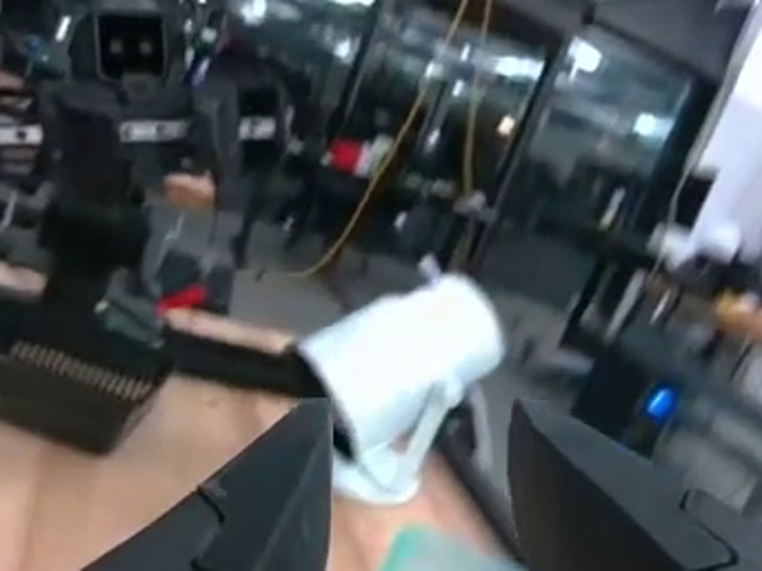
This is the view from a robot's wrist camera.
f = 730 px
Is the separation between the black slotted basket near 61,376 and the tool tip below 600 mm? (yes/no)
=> Yes
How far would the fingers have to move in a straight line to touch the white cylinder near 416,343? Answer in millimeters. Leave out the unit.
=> 445
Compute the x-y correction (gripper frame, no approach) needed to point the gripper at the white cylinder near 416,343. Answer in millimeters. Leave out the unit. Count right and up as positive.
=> (26, -158)
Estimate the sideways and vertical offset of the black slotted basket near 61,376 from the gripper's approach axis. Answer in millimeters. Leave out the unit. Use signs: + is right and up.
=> (-219, -155)
